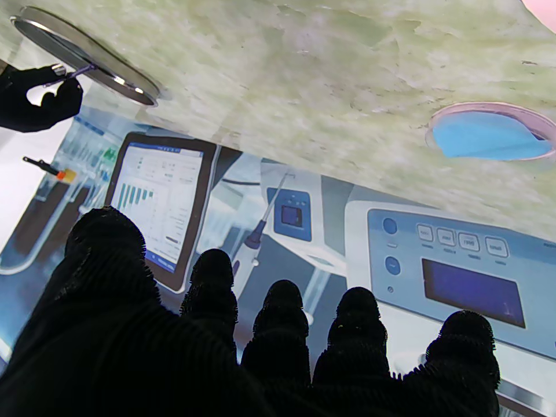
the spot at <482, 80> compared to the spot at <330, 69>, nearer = the spot at <482, 80>
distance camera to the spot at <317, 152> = 18.2 inches
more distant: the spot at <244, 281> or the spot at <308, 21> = the spot at <244, 281>
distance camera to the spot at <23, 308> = 34.1 inches
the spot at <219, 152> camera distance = 31.0 inches
